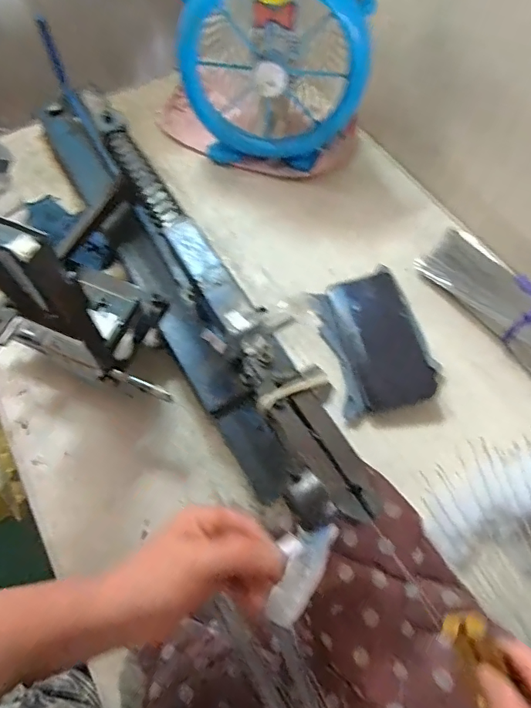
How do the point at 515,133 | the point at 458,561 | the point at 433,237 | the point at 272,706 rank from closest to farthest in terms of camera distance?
the point at 272,706
the point at 458,561
the point at 515,133
the point at 433,237

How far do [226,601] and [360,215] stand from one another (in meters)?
0.499

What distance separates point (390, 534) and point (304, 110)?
1.902 ft

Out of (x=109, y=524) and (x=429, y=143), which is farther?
(x=429, y=143)

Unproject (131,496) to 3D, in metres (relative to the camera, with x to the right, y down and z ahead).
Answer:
(-0.139, 0.146, 0.487)

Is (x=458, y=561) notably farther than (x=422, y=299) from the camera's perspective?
No

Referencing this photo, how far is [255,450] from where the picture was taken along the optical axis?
1.524 feet

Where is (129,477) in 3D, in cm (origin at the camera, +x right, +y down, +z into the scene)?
(-14.3, 12.9, 49.4)

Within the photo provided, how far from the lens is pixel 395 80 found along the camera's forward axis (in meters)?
0.638

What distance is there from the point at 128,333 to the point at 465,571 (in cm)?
39.0

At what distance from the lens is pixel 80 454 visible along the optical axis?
50.5 centimetres

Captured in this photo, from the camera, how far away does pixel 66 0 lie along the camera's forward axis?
0.842 metres

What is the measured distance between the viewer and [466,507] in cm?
46.6

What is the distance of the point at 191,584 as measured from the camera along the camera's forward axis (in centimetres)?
30.1

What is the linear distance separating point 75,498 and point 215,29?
604 millimetres

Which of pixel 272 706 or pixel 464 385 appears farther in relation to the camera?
pixel 464 385

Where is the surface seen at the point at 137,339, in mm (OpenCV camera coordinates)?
(-131, -15, 478)

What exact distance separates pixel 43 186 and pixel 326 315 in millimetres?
435

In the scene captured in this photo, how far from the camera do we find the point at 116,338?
1.401 feet

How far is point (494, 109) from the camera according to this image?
1.787ft

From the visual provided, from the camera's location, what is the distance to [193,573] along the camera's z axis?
301 millimetres

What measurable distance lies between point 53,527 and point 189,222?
32.9cm

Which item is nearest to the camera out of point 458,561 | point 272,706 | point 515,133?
point 272,706
